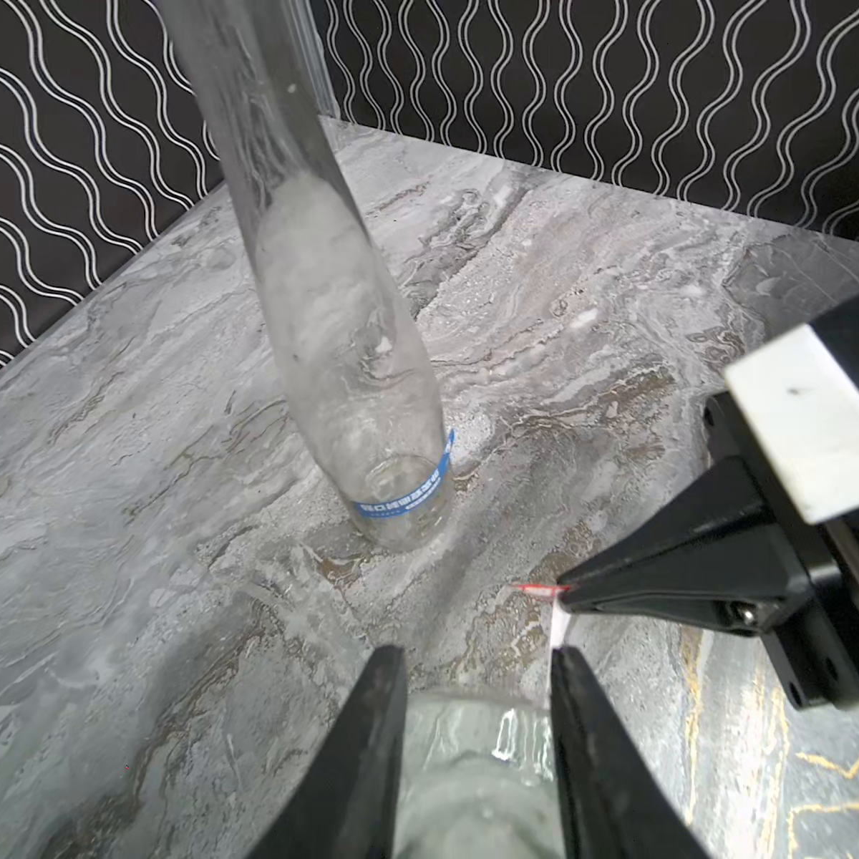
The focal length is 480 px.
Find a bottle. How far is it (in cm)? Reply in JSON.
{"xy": [359, 383], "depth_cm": 20.5}
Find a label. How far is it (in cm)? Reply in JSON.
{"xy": [392, 508], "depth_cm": 27.1}
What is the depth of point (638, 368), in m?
0.417
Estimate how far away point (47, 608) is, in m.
0.325
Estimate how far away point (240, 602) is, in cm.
32.4
